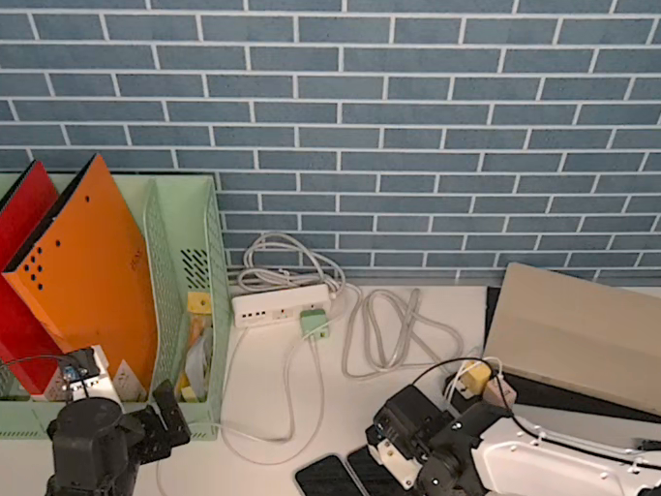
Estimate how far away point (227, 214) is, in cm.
116.5
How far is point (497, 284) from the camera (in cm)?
123.0
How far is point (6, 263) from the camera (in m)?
0.822
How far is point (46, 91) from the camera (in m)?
0.998
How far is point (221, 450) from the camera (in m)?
1.031
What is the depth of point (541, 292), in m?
1.218
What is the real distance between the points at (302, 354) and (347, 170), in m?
0.292
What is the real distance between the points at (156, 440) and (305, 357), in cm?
40.3
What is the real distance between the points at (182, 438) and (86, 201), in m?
0.355
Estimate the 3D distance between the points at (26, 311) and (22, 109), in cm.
34.8
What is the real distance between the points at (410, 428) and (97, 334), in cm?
44.6
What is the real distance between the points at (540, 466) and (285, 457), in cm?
47.9
